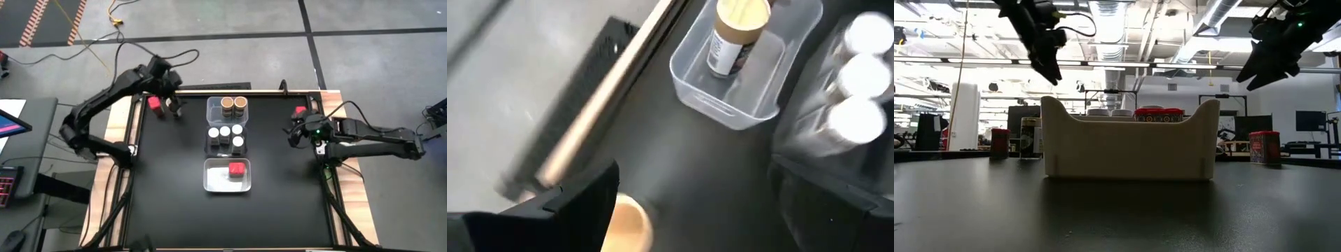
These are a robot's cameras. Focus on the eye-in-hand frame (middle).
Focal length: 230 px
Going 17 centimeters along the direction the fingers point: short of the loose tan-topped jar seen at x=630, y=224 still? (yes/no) No.
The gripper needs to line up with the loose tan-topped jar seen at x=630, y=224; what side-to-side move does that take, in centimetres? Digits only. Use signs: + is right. -5.1
